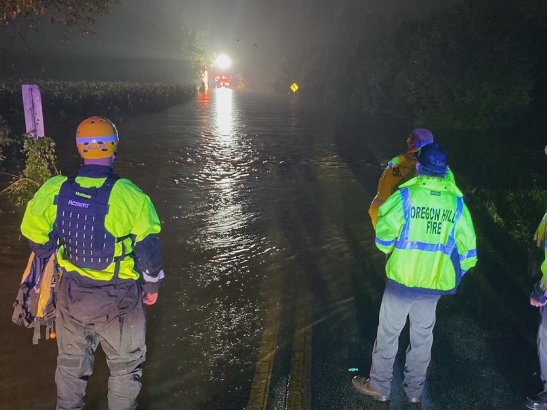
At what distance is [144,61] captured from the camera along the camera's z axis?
2138 inches

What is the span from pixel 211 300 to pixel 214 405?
1.83 meters

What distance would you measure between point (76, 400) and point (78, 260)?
0.91 metres

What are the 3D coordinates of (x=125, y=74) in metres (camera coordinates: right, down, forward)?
(-13.42, -11.86, 47.88)

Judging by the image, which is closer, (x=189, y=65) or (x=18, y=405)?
(x=18, y=405)

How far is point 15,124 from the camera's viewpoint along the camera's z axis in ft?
62.3

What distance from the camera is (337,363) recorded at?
4.19 metres

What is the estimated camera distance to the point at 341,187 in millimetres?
11253

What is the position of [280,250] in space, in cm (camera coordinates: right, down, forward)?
(9, 61, 707)

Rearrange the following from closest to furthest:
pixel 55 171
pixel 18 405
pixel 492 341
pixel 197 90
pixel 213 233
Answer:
pixel 18 405
pixel 492 341
pixel 213 233
pixel 55 171
pixel 197 90

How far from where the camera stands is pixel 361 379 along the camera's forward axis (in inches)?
150

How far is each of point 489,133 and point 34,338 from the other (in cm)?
2597

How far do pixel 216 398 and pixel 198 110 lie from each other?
106 feet

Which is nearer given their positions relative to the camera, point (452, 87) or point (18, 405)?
point (18, 405)

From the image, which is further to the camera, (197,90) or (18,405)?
(197,90)

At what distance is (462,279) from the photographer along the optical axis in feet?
19.3

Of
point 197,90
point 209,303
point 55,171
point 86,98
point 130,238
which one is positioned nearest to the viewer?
point 130,238

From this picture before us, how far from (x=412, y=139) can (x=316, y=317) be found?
1.92 metres

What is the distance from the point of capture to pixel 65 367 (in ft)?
10.6

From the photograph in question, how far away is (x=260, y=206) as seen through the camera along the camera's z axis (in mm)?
9439

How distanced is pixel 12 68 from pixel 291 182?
20.9 m

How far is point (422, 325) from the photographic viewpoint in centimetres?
345

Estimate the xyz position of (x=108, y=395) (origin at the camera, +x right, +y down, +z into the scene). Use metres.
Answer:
(-1.05, 1.21, 3.36)
